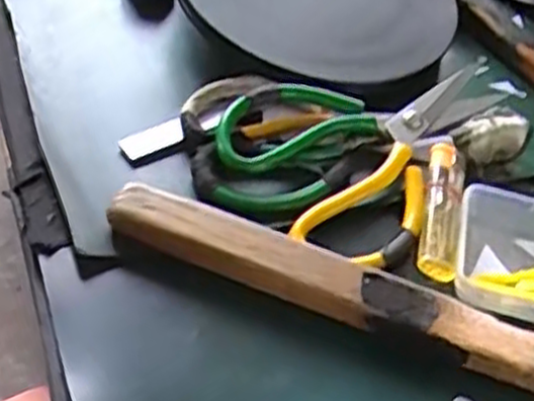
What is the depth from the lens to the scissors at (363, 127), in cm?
47.7
